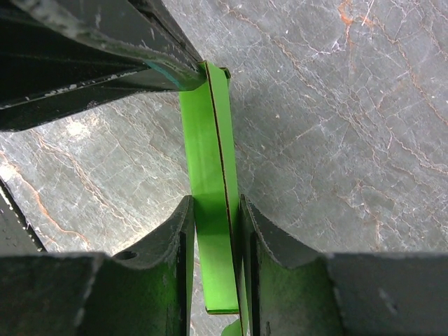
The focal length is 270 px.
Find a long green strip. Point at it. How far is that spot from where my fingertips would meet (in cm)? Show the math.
Where the fingertips would meet: pixel (218, 201), depth ≈ 14.9 cm
Long green strip: pixel (204, 105), depth ≈ 12.8 cm
Ahead = object depth − fingertip depth = 12.8 − 14.9 = -2.1 cm
Right of the fingertips ≈ -0.6 cm
Down from the fingertips ≈ -4.8 cm
Straight-line distance = √(ahead² + right² + down²) = √((-2.1)² + (-0.6)² + (-4.8)²) = 5.3 cm
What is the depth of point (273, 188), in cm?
22.0
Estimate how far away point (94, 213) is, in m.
0.221
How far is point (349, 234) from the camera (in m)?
0.226
